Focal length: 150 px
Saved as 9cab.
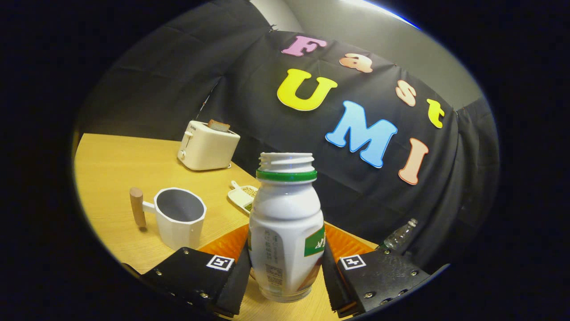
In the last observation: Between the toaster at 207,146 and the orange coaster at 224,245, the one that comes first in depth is the orange coaster.
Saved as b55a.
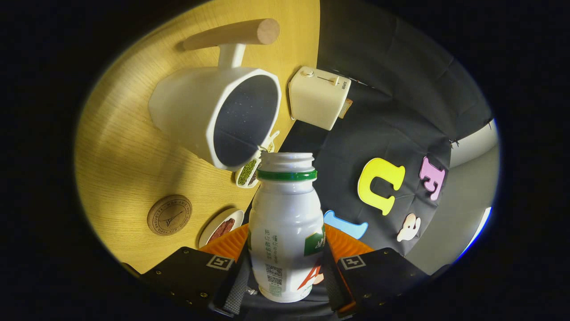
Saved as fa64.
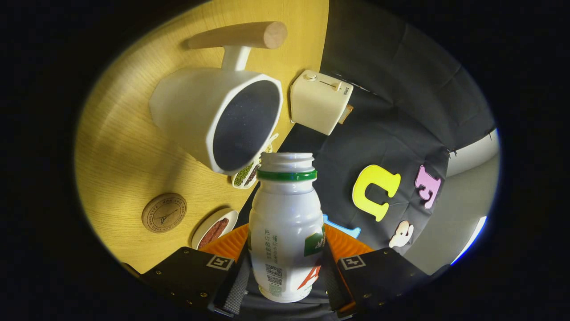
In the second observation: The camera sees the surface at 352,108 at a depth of 733 millimetres.
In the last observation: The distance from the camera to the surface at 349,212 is 665 millimetres.
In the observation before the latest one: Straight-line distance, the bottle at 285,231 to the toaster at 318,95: 366 millimetres.
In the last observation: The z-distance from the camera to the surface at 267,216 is 83 millimetres.
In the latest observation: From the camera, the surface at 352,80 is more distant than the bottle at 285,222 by 671 millimetres.
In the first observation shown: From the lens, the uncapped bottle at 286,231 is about 77 millimetres away.
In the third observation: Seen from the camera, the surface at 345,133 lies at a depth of 727 millimetres.
